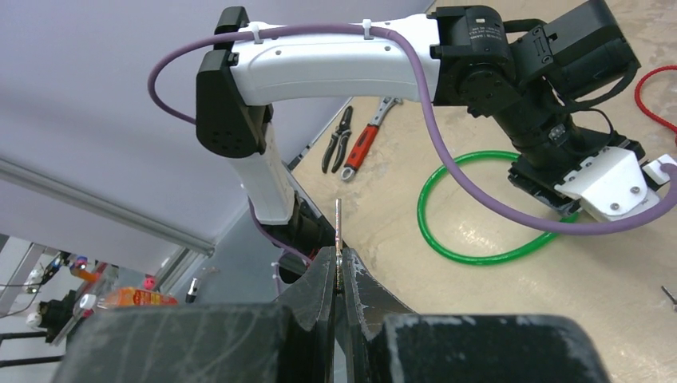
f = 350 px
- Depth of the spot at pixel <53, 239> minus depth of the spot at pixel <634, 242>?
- 48.9 cm
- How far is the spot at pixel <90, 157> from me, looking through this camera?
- 68.6 cm
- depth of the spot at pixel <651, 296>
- 36.2 cm
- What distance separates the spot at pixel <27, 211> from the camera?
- 79.5 cm
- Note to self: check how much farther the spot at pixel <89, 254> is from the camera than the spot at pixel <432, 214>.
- 39.4 cm
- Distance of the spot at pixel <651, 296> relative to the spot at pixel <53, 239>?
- 119.0 cm
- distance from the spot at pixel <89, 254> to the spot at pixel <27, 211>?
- 21.0 cm
